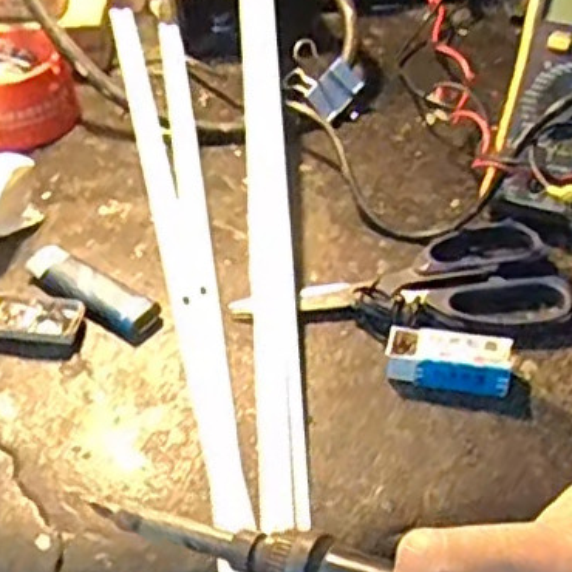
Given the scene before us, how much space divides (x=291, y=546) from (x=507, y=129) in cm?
34.6

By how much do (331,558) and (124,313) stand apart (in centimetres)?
25.0

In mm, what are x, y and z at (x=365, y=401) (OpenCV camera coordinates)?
(39, 57, 424)

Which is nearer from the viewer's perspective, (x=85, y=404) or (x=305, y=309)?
(x=85, y=404)

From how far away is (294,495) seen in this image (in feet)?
1.255

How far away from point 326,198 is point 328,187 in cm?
1.0

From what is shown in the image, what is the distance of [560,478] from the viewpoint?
37.8cm

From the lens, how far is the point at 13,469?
0.397 meters

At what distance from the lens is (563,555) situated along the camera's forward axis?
0.202 metres

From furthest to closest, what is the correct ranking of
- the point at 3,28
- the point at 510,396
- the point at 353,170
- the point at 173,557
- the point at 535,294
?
1. the point at 3,28
2. the point at 353,170
3. the point at 535,294
4. the point at 510,396
5. the point at 173,557

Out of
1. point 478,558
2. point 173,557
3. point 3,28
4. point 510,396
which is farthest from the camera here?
point 3,28

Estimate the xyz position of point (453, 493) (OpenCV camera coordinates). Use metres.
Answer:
(0.075, 0.092, 0.378)

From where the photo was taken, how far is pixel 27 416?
0.419 meters

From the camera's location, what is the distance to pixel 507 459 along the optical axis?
39.2cm

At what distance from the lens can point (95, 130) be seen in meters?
0.616

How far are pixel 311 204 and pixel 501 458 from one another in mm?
216

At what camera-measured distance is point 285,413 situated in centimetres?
41.1

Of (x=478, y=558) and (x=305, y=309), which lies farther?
(x=305, y=309)

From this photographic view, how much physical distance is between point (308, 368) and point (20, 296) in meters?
0.159

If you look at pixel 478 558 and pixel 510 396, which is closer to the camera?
pixel 478 558

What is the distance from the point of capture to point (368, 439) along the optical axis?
405 mm

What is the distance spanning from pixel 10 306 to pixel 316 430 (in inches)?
6.93

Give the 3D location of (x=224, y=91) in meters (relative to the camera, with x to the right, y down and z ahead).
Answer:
(-0.044, -0.142, 0.637)
